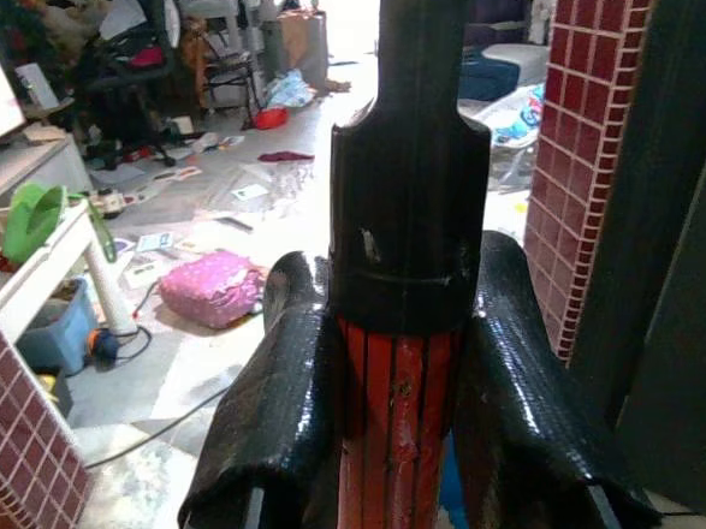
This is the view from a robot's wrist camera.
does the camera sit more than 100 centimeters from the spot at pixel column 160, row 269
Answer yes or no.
yes
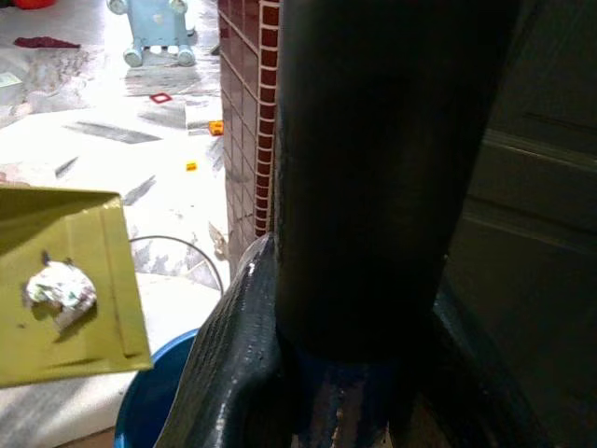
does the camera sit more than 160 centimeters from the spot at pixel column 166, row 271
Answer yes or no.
no
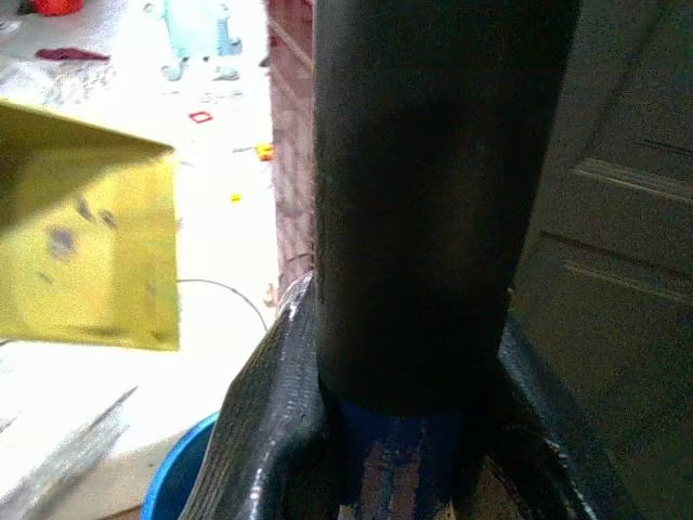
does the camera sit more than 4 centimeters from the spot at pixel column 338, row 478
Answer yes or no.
yes
